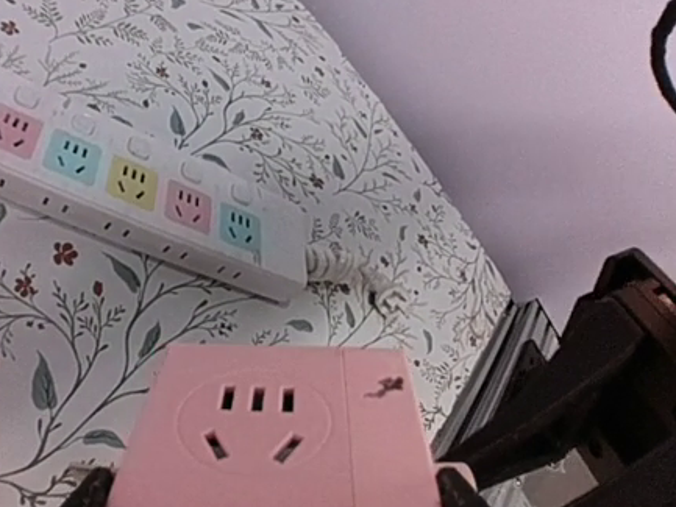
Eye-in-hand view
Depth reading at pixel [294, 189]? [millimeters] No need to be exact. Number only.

486

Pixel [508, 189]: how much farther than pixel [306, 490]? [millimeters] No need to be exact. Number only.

661

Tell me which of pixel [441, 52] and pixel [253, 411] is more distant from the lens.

pixel [441, 52]

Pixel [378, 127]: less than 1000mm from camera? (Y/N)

Y

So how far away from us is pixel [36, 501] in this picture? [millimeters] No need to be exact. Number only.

212

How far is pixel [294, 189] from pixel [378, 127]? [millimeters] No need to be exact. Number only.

246

